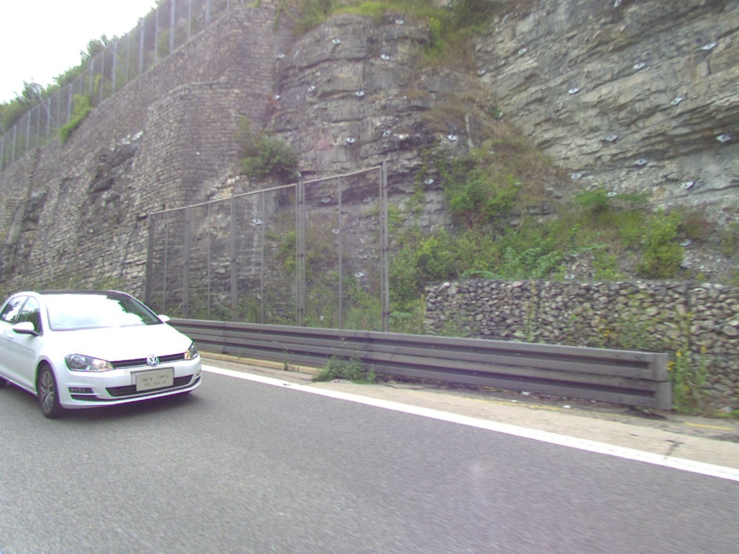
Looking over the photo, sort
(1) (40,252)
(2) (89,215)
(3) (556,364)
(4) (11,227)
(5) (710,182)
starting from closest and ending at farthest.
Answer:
(3) (556,364), (5) (710,182), (2) (89,215), (1) (40,252), (4) (11,227)

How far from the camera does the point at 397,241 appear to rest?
15.3 metres

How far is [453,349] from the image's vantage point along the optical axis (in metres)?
7.34

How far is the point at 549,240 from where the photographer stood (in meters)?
14.3

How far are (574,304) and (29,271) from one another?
982 inches

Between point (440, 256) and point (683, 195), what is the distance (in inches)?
276

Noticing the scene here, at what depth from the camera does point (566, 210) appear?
15.2m

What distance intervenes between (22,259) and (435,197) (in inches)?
832

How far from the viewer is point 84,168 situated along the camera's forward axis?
73.9ft

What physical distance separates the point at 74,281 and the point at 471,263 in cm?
1562

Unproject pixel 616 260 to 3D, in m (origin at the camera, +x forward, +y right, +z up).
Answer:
(12.48, 6.10, 0.40)

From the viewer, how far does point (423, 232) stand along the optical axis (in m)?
15.7

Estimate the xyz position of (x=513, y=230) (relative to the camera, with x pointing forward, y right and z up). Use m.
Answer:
(14.85, 4.25, 1.33)

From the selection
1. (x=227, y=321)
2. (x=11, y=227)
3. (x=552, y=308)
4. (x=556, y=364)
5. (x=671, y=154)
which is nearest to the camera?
(x=556, y=364)

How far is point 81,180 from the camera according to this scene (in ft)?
73.7

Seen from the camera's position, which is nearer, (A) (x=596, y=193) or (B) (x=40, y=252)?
(A) (x=596, y=193)

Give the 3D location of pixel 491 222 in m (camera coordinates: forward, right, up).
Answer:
(15.27, 3.69, 1.61)

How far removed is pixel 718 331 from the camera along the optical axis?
663cm

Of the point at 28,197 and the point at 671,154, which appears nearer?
the point at 671,154

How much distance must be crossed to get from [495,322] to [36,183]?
30.6 meters

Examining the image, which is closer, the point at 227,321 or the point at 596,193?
the point at 227,321

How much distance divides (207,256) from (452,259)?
7.48 m

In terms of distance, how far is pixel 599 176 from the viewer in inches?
626
